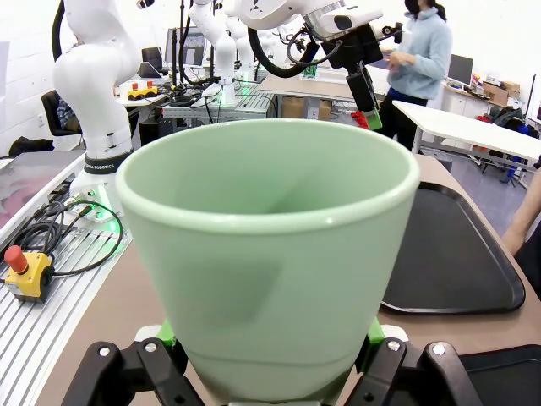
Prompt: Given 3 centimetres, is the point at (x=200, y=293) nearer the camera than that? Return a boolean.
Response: False

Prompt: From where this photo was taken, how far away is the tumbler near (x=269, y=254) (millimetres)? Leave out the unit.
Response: 55

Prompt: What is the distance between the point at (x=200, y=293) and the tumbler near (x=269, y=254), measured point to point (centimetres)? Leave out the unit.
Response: 2.0

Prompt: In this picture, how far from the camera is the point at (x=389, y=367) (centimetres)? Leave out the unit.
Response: 8.0

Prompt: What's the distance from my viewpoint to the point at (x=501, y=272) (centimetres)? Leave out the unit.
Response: 36.2

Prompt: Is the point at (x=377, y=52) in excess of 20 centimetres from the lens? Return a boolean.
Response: True

